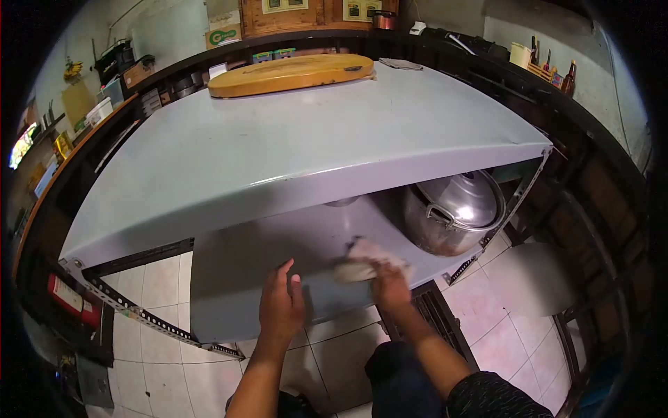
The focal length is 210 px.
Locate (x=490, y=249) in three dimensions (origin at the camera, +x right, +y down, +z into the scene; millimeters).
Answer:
(817, 167, 890)

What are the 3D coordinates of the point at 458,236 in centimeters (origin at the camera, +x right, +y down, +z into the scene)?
(33.7, 5.1, 50.6)

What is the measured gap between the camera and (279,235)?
0.64 meters

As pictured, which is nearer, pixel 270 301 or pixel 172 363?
pixel 270 301

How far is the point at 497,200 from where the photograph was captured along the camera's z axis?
0.47 metres

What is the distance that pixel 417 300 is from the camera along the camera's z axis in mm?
808

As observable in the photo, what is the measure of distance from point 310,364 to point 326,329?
0.15m

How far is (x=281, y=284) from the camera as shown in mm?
340

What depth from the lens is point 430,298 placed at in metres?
0.80

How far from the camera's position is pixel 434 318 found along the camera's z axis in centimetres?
76.0

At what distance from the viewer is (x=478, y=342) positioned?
0.63 m

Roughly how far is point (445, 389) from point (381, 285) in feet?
0.98

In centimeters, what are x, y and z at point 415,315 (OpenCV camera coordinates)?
(18.3, 21.9, 42.0)

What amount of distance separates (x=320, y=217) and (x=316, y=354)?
50.2 centimetres

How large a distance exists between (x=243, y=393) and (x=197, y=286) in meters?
0.41

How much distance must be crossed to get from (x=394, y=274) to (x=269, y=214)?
417 mm

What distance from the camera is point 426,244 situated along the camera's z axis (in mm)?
561

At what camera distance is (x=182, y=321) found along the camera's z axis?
70.9 centimetres

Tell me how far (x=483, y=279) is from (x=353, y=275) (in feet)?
2.43
